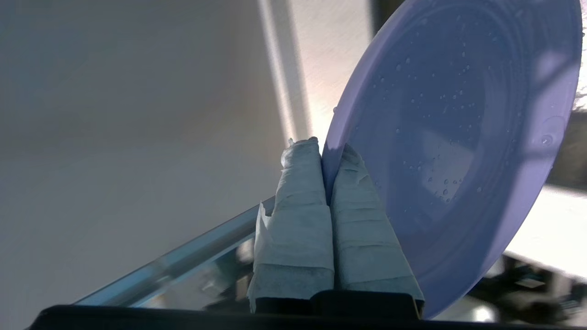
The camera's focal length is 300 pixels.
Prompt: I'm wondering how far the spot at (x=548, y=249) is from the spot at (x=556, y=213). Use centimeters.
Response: 4.6 cm

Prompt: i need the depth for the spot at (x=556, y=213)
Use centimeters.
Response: 30.4 cm

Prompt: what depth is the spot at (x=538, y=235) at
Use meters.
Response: 0.323 m

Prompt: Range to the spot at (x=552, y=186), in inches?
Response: 11.8 in

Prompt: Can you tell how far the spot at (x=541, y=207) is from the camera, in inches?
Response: 12.3 in

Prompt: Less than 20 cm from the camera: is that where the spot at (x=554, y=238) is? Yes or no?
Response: No

